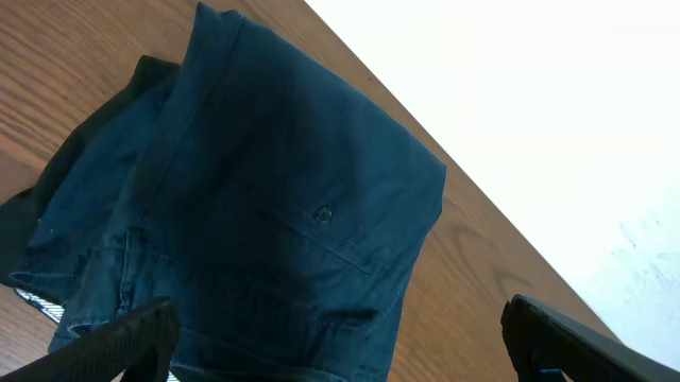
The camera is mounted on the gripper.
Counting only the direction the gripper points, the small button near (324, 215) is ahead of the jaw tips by 173 mm.
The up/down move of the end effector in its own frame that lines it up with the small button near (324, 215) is 70 mm down.
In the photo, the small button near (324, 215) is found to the left of the gripper.
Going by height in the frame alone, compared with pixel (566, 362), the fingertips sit higher.
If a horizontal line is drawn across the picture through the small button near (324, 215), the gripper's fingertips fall below it.
